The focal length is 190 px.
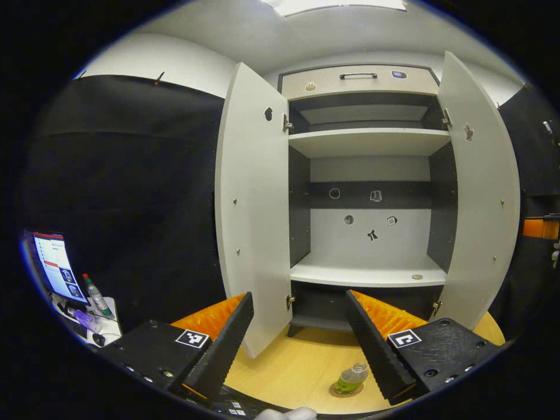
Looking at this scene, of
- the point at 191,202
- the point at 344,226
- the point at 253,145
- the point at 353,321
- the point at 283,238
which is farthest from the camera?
the point at 191,202

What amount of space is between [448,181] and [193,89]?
1314mm

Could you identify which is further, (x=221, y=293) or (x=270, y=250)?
(x=221, y=293)

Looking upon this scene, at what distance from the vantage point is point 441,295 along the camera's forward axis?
30.3cm

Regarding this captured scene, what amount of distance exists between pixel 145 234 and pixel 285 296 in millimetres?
717

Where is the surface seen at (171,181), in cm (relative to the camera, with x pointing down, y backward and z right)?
(-16.4, -82.2, -55.5)

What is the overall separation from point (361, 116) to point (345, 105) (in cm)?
11.4

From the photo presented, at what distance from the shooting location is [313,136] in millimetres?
467

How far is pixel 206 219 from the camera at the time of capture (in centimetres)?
100.1

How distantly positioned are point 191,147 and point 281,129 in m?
0.670

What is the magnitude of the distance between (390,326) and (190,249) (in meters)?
1.024

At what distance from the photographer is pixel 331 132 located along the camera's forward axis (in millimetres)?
441

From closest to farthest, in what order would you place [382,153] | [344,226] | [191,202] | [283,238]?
[283,238] → [382,153] → [344,226] → [191,202]

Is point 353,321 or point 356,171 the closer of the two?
point 353,321

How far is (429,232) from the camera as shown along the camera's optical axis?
0.545m

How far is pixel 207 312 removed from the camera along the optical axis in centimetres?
10.7

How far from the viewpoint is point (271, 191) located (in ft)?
1.387

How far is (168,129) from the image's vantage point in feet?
2.479

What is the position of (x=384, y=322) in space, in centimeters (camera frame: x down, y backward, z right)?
(8.1, -8.2, 6.3)

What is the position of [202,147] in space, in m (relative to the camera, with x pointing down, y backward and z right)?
(-0.397, -0.947, -0.448)

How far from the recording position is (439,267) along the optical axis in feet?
1.276

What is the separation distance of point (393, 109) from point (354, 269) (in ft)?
2.055

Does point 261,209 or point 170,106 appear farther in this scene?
point 170,106
